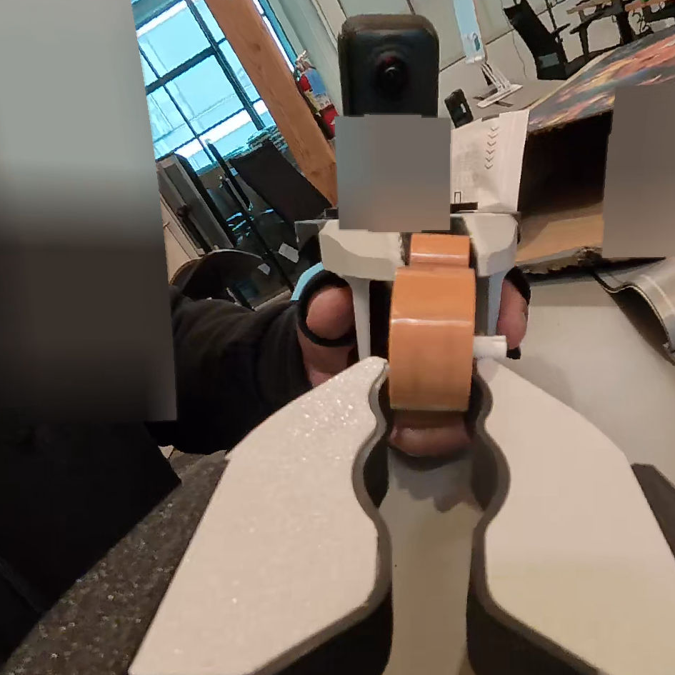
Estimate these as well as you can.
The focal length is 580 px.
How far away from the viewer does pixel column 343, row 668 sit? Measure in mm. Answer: 67
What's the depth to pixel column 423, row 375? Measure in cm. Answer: 11.1
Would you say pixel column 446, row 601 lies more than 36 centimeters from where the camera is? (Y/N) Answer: N.
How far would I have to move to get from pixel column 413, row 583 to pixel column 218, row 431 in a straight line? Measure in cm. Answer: 20.1
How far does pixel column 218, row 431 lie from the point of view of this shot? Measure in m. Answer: 0.393
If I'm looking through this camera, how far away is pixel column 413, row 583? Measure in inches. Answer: 9.0
